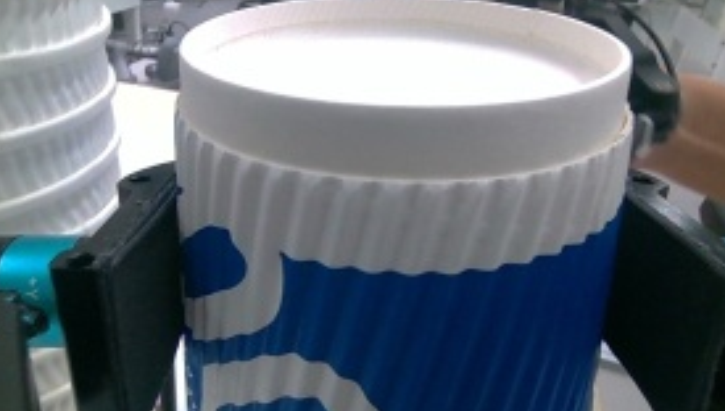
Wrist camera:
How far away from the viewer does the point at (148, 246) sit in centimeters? 7.5 centimeters
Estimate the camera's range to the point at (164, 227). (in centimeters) 7.9 centimeters
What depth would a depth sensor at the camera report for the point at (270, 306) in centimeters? 7.0 centimeters
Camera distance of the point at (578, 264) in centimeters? 7.2 centimeters
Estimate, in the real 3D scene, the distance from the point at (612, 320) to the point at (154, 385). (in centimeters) 6.9 centimeters
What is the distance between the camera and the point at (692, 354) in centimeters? 7.5 centimeters
